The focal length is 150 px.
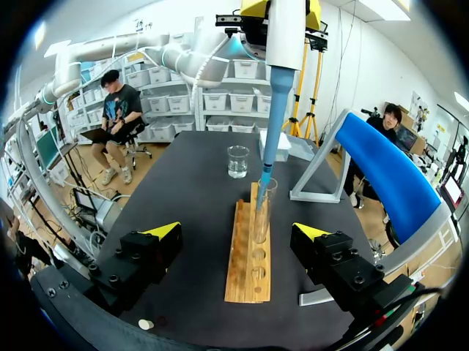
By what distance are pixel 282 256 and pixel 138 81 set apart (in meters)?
2.327

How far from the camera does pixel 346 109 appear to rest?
0.813 feet

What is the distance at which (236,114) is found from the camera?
1808mm

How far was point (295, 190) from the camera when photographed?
401mm

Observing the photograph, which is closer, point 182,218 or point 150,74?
point 182,218

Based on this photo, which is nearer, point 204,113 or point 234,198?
point 234,198

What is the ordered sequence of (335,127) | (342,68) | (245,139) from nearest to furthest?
(335,127) < (245,139) < (342,68)

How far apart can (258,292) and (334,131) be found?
33.0 cm

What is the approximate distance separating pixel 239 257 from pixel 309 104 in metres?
2.392

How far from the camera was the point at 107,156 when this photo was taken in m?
1.927

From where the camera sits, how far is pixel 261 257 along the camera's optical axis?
0.204 metres

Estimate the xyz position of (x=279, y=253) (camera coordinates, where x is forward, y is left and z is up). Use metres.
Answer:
(0.285, -0.089, -0.175)

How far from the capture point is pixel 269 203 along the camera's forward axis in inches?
6.60

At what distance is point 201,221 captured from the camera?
349 mm

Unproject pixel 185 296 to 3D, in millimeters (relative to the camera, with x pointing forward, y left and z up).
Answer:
(202, 97, -233)

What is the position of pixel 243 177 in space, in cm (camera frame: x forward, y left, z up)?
(48.5, -1.9, -2.1)

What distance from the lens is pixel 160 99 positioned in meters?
1.669

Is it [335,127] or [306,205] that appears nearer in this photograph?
[335,127]

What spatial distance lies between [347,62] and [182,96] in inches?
100.33

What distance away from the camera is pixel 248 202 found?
1.332 feet

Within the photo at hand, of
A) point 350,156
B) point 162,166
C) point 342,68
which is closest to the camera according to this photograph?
point 350,156

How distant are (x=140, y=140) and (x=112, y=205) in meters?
1.610

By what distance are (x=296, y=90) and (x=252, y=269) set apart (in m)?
1.786
